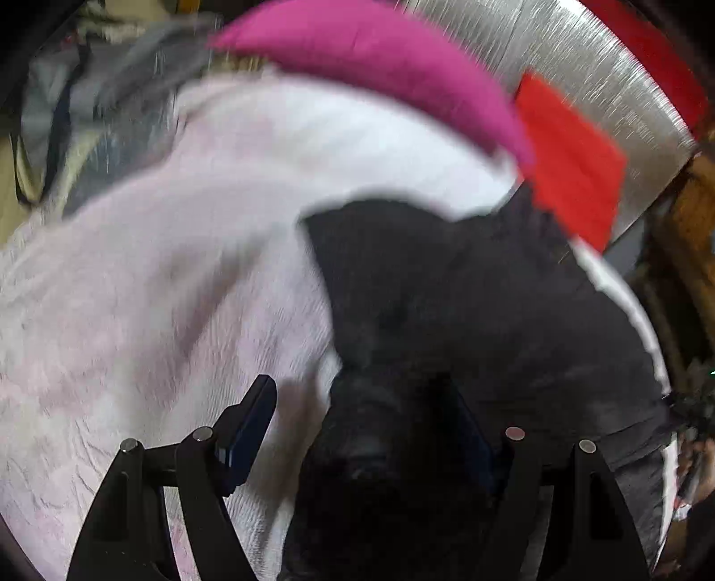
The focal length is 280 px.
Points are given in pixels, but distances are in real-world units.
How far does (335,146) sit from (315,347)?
0.236 m

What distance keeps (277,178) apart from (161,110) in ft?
0.586

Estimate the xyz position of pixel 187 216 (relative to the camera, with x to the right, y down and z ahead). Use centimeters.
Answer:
(-13.2, -7.0, 17.6)

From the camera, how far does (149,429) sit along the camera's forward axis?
9.2 centimetres

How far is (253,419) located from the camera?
0.083 metres

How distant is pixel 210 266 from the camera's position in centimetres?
15.3

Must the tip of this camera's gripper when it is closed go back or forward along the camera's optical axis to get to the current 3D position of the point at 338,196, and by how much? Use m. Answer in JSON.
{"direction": "forward", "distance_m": 0.120}

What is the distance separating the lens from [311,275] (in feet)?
0.565

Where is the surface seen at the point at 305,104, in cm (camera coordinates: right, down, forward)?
(-6.0, -23.3, 24.9)

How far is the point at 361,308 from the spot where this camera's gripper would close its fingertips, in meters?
0.035

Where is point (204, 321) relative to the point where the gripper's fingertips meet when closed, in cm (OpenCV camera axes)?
(-8.2, -2.7, 0.1)

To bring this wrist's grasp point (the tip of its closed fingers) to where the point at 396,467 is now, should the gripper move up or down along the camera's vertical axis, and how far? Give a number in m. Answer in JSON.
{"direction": "down", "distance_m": 0.027}

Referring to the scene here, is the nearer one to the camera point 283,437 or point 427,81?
point 283,437

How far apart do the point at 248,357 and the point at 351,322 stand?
0.181 feet

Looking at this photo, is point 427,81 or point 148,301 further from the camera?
point 427,81

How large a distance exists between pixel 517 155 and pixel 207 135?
372 millimetres

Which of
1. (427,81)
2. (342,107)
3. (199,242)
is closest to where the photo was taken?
(199,242)

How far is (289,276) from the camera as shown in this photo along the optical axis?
0.165m

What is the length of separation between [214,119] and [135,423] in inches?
12.96

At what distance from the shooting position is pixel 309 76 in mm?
244

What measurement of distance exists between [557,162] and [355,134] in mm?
504

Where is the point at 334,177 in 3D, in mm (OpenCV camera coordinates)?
(-26, -143, 277)

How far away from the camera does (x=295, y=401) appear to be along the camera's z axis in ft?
0.401

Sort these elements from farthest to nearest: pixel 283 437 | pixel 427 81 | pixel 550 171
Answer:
pixel 550 171
pixel 427 81
pixel 283 437

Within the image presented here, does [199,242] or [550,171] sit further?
[550,171]

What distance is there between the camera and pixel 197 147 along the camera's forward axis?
0.824 feet

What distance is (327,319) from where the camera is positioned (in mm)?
155
